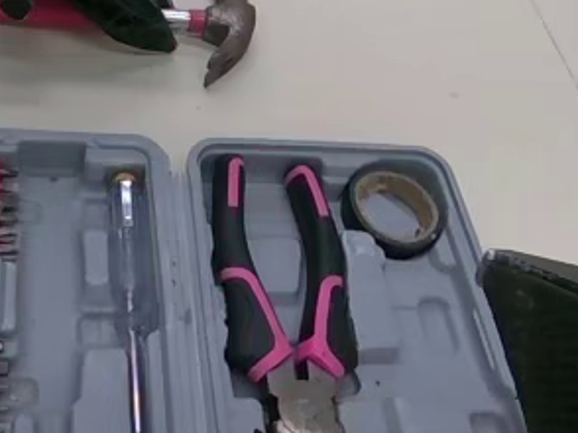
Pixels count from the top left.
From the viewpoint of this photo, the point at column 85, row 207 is 307 millimetres away.
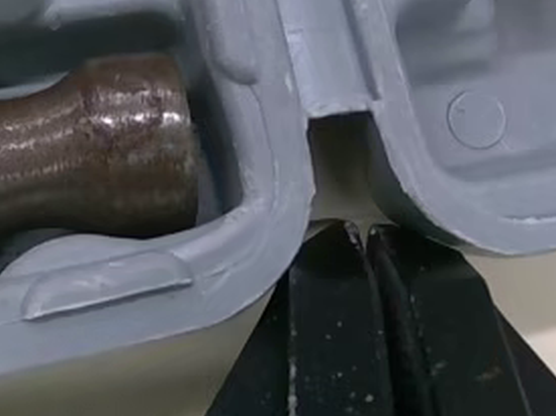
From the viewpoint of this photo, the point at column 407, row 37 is 96 millimetres away.
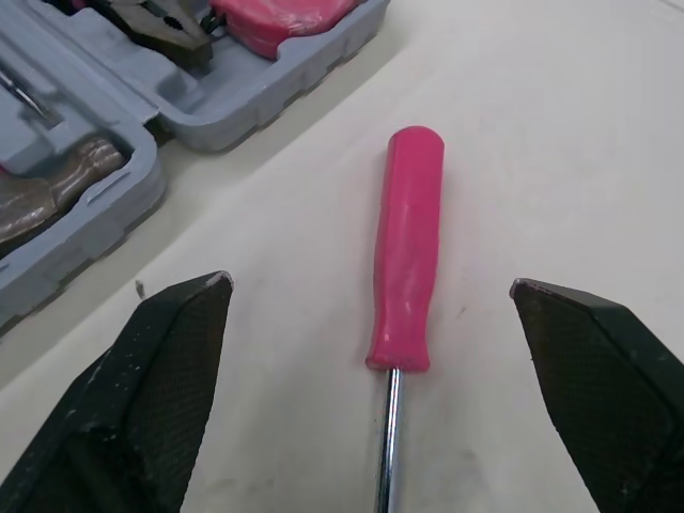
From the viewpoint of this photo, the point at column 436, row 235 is 140 millimetres away.
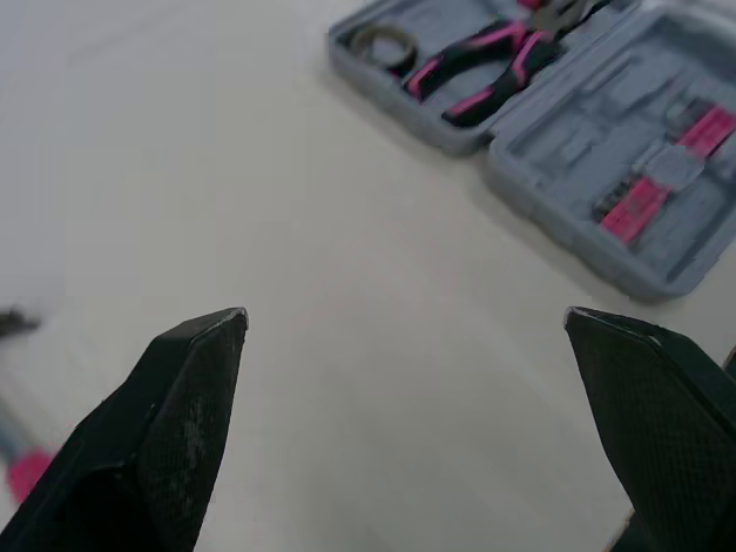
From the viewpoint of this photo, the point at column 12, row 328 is 212 millimetres away.
